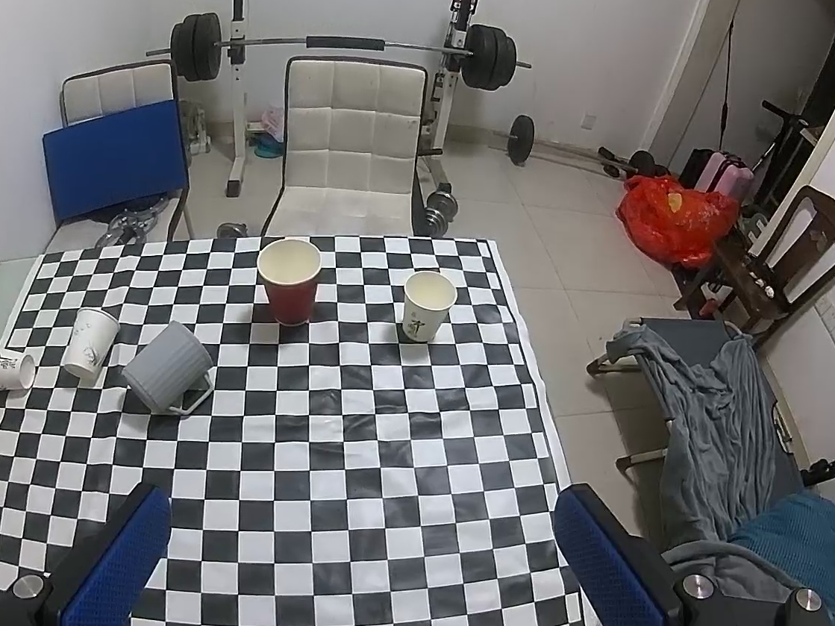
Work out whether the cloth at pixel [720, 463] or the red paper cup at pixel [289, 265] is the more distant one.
the cloth
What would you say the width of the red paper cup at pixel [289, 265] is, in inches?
about 3in
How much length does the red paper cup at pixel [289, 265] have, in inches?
about 5in
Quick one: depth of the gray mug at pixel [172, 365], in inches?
about 22in
